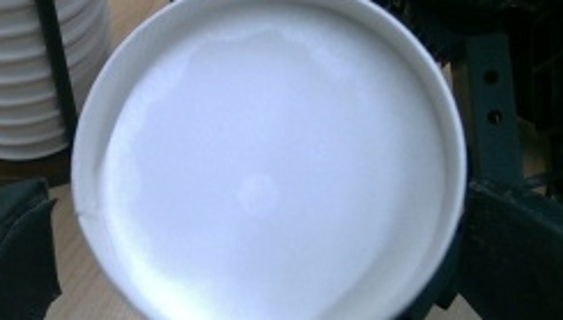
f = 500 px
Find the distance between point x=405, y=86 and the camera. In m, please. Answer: 0.095 m
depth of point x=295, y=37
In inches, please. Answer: 3.8 in
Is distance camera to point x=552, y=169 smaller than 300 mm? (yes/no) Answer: Yes
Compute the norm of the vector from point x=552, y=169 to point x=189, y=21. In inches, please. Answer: 3.9 in
